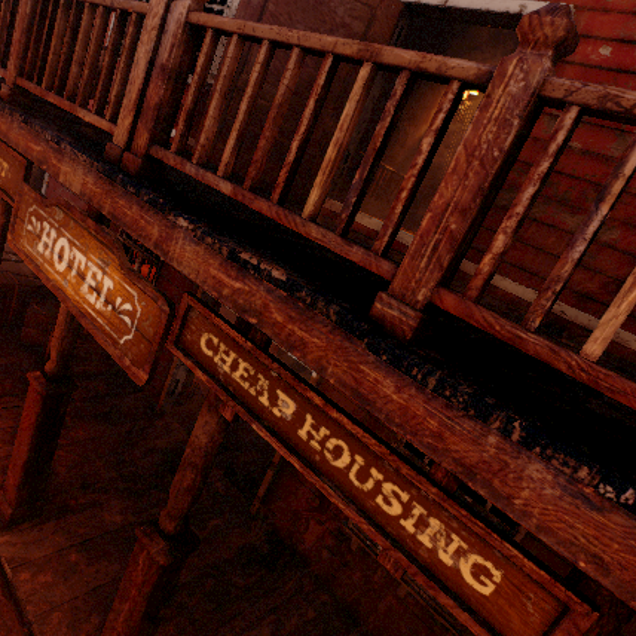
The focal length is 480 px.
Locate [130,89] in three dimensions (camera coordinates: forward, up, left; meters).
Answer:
(2.74, 1.37, 1.13)

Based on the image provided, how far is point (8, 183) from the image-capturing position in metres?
3.58

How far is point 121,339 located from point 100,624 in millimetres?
3169

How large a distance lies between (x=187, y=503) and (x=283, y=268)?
1959mm

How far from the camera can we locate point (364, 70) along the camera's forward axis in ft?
6.22

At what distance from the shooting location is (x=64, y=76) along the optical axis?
3.35 meters

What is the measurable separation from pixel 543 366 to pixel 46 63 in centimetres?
408

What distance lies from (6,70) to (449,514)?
4.73 metres

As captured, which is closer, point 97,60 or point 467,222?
point 467,222

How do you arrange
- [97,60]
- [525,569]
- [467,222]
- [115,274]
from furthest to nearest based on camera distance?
[97,60]
[115,274]
[467,222]
[525,569]

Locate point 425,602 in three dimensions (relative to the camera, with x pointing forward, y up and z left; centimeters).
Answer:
(492, -286, -105)

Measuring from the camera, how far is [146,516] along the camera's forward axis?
5.42 meters

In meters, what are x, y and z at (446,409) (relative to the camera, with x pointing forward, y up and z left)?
(1.54, -0.29, -0.39)

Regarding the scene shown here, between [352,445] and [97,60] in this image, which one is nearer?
[352,445]

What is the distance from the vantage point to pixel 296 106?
5.31m

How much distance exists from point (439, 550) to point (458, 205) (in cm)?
114

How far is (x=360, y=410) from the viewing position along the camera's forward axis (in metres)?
5.46

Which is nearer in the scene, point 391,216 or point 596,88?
point 596,88

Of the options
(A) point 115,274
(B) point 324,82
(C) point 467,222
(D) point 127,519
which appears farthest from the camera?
(D) point 127,519

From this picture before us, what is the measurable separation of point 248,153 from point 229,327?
12.7 feet

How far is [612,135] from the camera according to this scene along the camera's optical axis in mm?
4171

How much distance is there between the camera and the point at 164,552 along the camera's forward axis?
3.13 m

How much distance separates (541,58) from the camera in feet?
5.01
